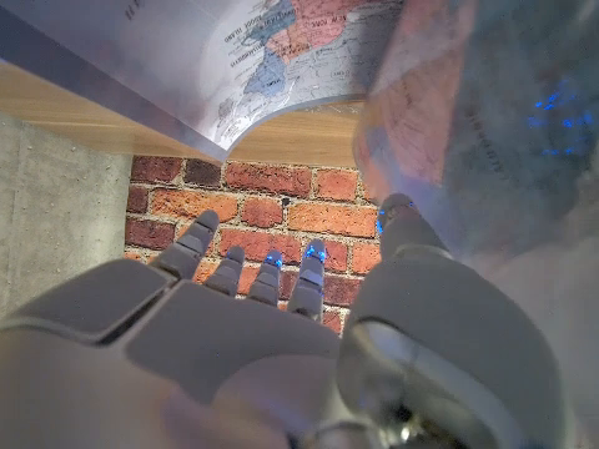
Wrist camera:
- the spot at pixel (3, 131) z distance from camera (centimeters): 42.2
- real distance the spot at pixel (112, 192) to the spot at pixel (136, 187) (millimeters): 62
